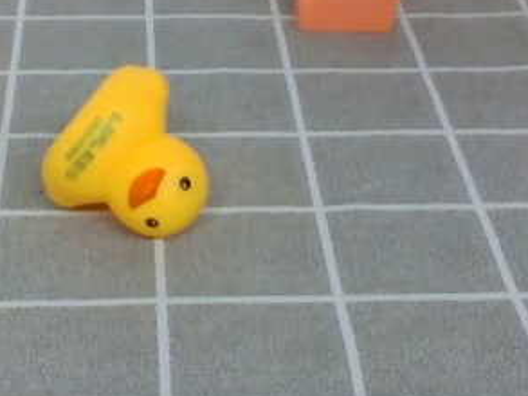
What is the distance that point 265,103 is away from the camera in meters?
0.379

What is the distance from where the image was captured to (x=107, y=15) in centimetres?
42.2

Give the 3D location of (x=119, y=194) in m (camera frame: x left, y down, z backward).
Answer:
(0.041, -0.001, -0.311)

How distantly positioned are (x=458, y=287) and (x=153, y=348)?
88mm

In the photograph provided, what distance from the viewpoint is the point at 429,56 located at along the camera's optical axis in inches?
16.13

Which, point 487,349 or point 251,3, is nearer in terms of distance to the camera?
point 487,349

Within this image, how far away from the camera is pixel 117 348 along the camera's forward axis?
11.16 inches

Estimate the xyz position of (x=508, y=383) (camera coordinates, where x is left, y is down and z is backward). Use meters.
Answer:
(-0.062, 0.048, -0.282)

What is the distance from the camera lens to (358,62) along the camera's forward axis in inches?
15.89

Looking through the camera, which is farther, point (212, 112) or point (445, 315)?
point (212, 112)

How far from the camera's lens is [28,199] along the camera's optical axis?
331mm

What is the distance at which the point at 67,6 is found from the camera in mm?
426

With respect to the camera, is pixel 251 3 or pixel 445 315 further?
pixel 251 3

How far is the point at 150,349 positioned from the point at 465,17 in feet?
0.706

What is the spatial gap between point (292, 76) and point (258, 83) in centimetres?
1.3

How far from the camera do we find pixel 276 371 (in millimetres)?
280

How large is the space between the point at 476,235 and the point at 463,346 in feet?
0.156

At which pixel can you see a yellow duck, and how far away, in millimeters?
(128,160), 308 millimeters
